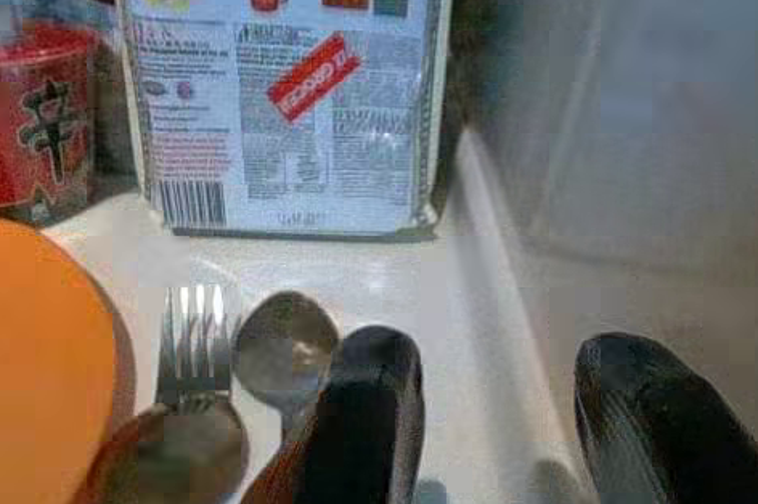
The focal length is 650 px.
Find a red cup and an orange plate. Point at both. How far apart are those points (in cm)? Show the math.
Red cup: at (13, 105), depth: about 27.3 cm
Orange plate: at (23, 336), depth: about 22.5 cm
Offset in the image plane: about 10.2 cm
Depth offset = 27.3 - 22.5 = 4.8 cm
Total distance = sqrt(offset in the image plane^2 + depth offset^2) = sqrt(10.2^2 + 4.8^2) = 11.3 cm
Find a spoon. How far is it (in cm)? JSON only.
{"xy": [288, 341], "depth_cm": 24.8}
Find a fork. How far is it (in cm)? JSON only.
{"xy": [195, 361], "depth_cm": 23.4}
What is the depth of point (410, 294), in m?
0.30
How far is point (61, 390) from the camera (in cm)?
20.5
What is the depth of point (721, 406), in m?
0.08
